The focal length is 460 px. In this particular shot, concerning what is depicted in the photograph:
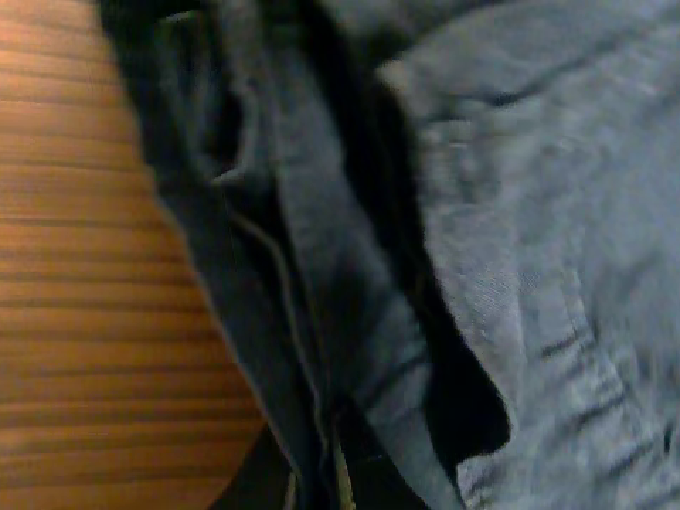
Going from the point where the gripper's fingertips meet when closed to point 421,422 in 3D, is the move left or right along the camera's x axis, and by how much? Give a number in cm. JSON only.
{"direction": "right", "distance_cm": 2.5}

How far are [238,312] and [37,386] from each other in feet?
0.13

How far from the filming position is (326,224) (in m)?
0.11

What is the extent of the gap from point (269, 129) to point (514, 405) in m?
0.09

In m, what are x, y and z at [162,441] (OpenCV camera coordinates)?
(-0.035, 0.037, 0.089)

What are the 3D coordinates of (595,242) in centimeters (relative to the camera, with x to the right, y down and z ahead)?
(7.5, -0.4, 13.8)

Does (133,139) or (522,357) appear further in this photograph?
(522,357)

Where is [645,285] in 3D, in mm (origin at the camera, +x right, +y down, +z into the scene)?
(93, 9, 145)

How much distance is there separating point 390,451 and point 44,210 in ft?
0.29

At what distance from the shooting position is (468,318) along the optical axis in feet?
0.38

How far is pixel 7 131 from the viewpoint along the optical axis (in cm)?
8.9

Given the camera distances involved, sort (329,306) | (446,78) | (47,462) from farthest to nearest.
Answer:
1. (446,78)
2. (329,306)
3. (47,462)

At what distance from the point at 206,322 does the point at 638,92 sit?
15.9 cm

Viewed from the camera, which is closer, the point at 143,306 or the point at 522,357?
the point at 143,306

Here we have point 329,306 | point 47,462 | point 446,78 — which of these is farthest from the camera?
point 446,78

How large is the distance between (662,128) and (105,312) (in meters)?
0.18

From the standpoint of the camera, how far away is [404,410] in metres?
0.11

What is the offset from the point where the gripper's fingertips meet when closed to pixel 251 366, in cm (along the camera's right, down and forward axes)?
(-1.3, -1.0, 0.3)

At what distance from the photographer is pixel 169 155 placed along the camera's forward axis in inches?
3.84

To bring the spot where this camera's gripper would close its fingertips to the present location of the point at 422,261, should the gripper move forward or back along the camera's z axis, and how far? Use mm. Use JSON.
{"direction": "forward", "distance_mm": 21}

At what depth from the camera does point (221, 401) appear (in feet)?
0.31

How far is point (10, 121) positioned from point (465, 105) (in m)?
0.11

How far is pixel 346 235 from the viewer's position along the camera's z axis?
0.359 feet

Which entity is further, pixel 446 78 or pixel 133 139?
pixel 446 78

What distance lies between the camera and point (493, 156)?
0.13 m

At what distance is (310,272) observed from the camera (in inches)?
4.09

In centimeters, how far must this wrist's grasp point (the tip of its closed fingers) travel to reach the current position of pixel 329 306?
2.4
